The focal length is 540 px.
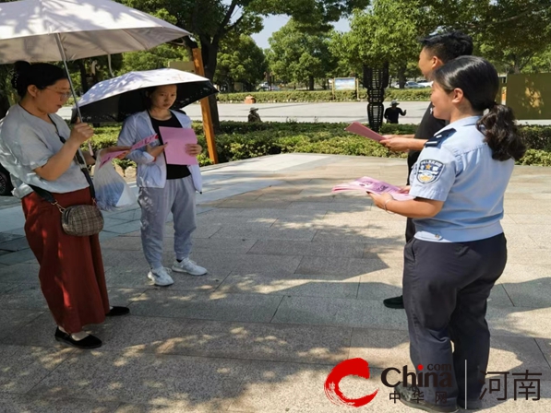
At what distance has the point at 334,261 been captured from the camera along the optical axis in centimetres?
477

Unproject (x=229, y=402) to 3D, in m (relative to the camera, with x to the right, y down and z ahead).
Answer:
(-0.23, 0.96, 2.65)

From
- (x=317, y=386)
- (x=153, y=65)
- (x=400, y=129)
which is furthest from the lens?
(x=153, y=65)

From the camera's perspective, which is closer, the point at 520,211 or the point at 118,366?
the point at 118,366

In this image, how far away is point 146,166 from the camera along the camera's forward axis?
394 centimetres

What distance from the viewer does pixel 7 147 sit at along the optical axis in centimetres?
298

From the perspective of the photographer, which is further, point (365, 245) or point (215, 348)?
point (365, 245)

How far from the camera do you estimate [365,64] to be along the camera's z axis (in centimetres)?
1547

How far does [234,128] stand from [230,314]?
14.2 meters

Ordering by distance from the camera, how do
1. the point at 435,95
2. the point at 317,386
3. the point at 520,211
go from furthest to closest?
the point at 520,211 → the point at 317,386 → the point at 435,95

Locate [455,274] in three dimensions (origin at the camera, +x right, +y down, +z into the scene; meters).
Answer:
(0.73, 0.28, 2.20)

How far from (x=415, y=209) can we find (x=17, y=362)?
7.93 feet

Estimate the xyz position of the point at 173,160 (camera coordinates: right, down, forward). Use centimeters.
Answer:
(-74, -33, 393)

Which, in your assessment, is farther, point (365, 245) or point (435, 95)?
point (365, 245)

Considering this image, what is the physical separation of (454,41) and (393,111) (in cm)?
1494

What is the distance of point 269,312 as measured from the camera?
12.2 feet

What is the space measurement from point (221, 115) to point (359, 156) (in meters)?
20.0

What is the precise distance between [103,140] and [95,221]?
42.4 ft

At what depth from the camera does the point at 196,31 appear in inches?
591

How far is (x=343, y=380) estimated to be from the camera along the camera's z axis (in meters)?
2.83

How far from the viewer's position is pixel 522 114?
13.0 metres

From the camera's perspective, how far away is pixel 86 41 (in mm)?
3835

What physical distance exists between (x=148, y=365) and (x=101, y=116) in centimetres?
185
